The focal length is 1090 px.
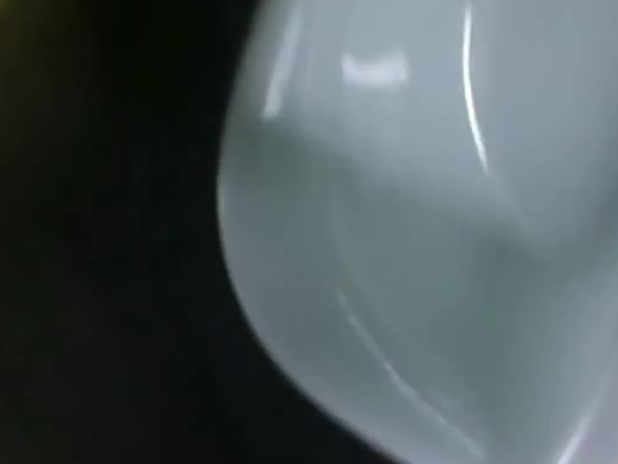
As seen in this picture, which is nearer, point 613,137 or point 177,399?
point 613,137

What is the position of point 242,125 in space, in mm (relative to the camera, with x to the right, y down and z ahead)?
(-9, -15, 153)

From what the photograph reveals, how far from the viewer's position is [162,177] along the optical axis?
0.547 ft

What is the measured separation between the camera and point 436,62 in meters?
0.144

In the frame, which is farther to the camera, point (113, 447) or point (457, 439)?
point (113, 447)

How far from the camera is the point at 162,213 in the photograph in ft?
0.554

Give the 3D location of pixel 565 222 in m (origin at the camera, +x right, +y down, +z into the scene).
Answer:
(0.035, -0.001, 0.147)

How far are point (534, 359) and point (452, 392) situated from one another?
0.013 meters

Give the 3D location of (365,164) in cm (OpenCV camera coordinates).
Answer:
(0.8, -0.9, 14.9)

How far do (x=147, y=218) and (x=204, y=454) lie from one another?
0.140 feet

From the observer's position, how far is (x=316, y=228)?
15.4 centimetres

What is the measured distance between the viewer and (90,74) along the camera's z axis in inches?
6.37

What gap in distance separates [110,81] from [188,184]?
1.9 centimetres

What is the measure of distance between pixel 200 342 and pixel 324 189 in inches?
1.56

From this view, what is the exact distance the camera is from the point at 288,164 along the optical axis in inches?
5.96

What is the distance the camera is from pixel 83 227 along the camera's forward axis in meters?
0.171

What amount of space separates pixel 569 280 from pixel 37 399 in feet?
0.296

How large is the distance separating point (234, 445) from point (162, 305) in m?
0.027

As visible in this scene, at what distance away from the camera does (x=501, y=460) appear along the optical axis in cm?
15.4

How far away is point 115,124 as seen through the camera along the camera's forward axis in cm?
16.4

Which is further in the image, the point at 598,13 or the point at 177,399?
the point at 177,399
